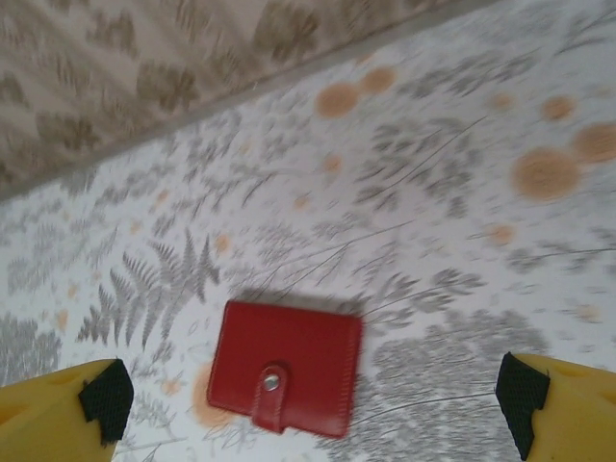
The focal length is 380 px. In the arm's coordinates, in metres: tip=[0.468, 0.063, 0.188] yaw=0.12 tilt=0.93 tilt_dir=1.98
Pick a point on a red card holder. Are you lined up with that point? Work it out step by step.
Red card holder: at (285, 361)
Going straight down, the gripper lands at: (408, 392)
Error right in the picture ≈ -0.076 m
Error up in the picture ≈ 0.021 m
Picture right, in the arm's axes = (cos(yaw), sin(yaw)) = (cos(0.12), sin(0.12)) = (0.993, 0.120)
Picture up, in the arm's axes = (-sin(yaw), cos(yaw)) = (-0.120, 0.993)
Move = error right · picture right + error up · picture up = -0.076 · (0.993, 0.120) + 0.021 · (-0.120, 0.993) = (-0.078, 0.012) m
Goal = tip + move = (0.468, 0.063) + (-0.078, 0.012) = (0.390, 0.075) m
Length of the move = √((-0.078)² + 0.012²) = 0.079 m
Lined up (within 0.02 m)? 0.079 ≥ 0.02, so no
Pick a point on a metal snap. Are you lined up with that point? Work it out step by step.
Metal snap: at (272, 380)
Going straight down, the gripper lands at: (408, 392)
Error right in the picture ≈ -0.085 m
Error up in the picture ≈ 0.009 m
Picture right, in the arm's axes = (cos(yaw), sin(yaw)) = (cos(0.12), sin(0.12)) = (0.993, 0.120)
Picture up, in the arm's axes = (-sin(yaw), cos(yaw)) = (-0.120, 0.993)
Move = error right · picture right + error up · picture up = -0.085 · (0.993, 0.120) + 0.009 · (-0.120, 0.993) = (-0.085, -0.001) m
Goal = tip + move = (0.468, 0.063) + (-0.085, -0.001) = (0.383, 0.062) m
Length of the move = √((-0.085)² + (-0.001)²) = 0.085 m
Lined up (within 0.02 m)? 0.085 ≥ 0.02, so no
